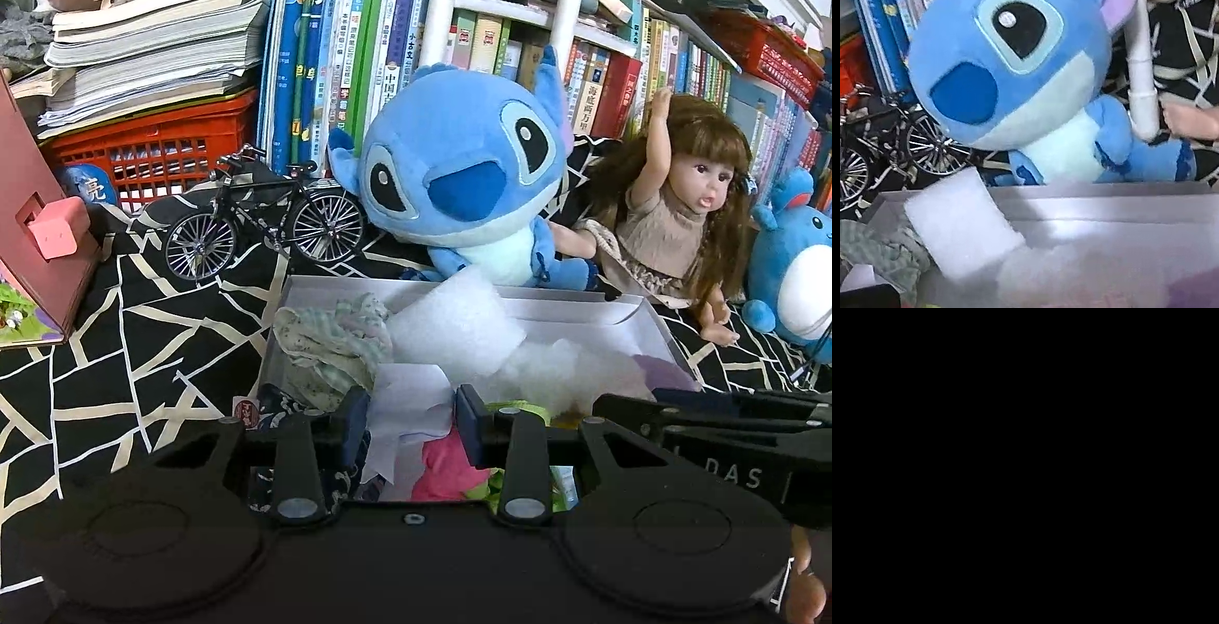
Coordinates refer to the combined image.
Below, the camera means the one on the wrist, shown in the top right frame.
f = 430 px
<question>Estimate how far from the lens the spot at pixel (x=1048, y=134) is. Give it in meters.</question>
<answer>About 0.281m from the camera.</answer>
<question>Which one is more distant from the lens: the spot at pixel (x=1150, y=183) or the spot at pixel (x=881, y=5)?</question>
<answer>The more distant is the spot at pixel (x=881, y=5).</answer>
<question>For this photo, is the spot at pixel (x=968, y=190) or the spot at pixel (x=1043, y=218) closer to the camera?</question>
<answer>The spot at pixel (x=968, y=190) is closest.</answer>
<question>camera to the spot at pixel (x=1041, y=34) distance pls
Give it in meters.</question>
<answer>Its depth is about 0.238m.</answer>
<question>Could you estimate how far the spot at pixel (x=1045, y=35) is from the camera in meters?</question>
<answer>0.238m, roughly.</answer>
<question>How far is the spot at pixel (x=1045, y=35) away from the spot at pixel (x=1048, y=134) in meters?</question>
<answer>Looks like 0.070m.</answer>
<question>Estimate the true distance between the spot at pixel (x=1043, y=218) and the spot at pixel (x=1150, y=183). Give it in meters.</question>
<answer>I'd say 0.077m.</answer>
